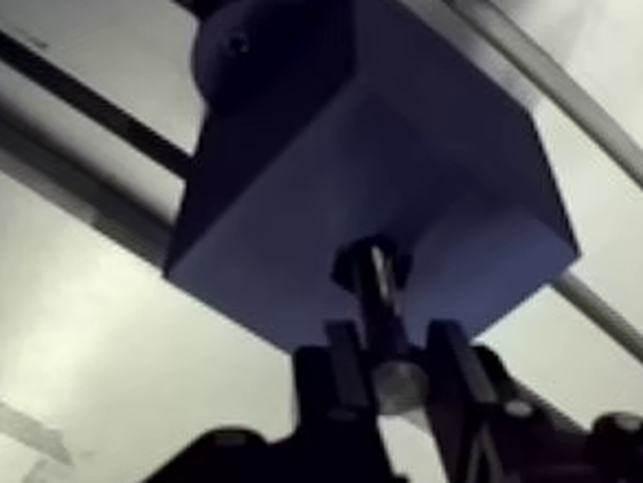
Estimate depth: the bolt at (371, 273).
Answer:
19.3 cm
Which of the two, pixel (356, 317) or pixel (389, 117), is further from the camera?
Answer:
pixel (356, 317)
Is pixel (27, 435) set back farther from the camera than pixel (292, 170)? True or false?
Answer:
true
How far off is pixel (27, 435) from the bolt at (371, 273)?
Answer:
21.8 cm
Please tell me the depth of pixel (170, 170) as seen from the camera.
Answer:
27.2 cm
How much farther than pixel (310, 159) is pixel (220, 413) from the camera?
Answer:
14.5 cm
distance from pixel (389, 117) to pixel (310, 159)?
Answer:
2.0 cm
